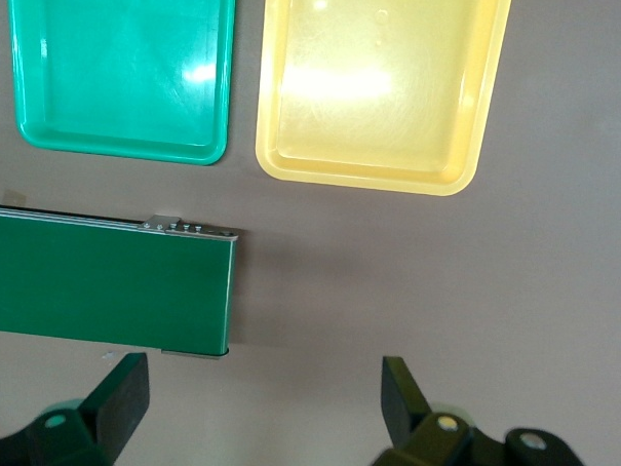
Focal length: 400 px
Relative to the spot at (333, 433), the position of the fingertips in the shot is higher.
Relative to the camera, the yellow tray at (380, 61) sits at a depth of 47 centimeters.
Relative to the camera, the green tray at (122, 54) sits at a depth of 47 centimeters.
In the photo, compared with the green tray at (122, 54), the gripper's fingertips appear lower.
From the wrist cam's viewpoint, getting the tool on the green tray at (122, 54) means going up.
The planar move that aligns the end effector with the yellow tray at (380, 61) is 11 centimeters right and 21 centimeters up.
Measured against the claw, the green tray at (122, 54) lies left.
